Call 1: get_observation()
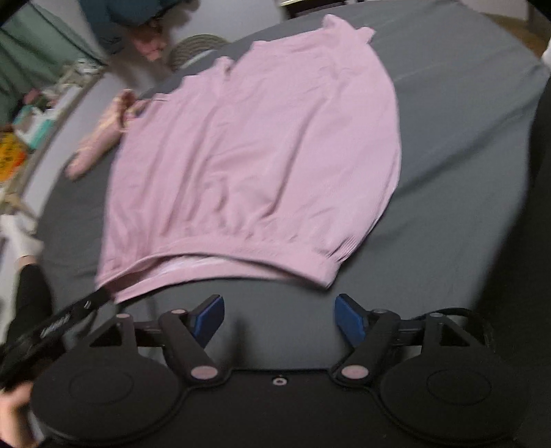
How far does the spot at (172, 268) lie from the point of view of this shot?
0.241 m.
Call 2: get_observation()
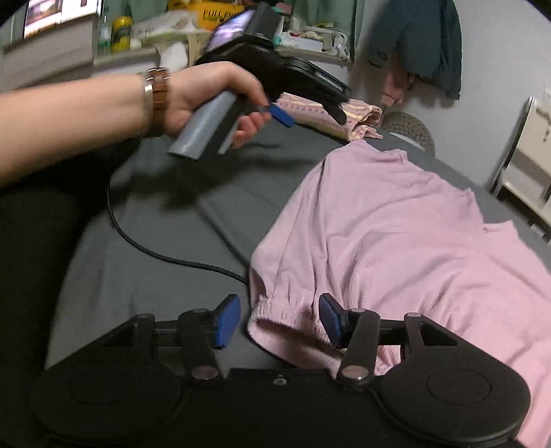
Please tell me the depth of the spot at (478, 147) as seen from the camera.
1.115 m.
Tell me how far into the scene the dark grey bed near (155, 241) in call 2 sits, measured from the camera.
0.231 m.
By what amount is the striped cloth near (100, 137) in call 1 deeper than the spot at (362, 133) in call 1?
0.217 m.
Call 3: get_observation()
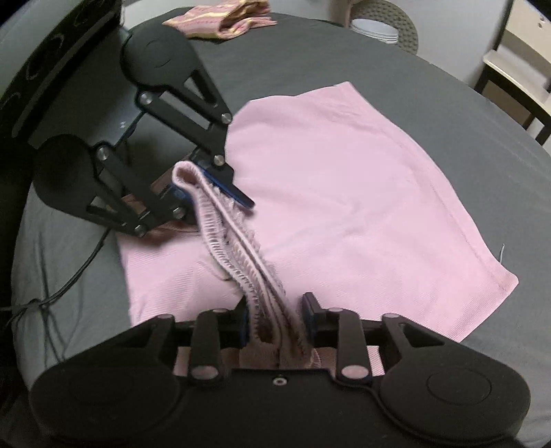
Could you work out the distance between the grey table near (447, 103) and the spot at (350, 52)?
0.177 m.
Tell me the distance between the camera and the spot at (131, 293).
0.167 m.
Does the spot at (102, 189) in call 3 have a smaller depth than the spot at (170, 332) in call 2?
No.
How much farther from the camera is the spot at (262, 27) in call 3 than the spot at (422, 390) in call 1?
0.347 m.
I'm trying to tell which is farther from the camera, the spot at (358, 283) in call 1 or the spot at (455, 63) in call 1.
The spot at (455, 63) in call 1.
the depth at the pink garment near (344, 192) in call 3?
0.200 m.
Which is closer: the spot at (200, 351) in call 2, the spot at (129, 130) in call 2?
The spot at (200, 351) in call 2.
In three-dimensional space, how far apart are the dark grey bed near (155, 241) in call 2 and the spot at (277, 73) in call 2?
0.210 m.
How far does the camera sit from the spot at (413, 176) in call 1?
0.200 m.
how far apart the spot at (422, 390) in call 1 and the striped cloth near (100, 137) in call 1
0.657 m.
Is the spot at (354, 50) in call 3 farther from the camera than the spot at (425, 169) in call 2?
No.
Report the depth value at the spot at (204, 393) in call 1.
0.047 m.
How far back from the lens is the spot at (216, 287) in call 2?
0.206 m.
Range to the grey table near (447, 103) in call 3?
0.265 m.
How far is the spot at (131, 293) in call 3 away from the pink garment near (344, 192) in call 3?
0.185 m.
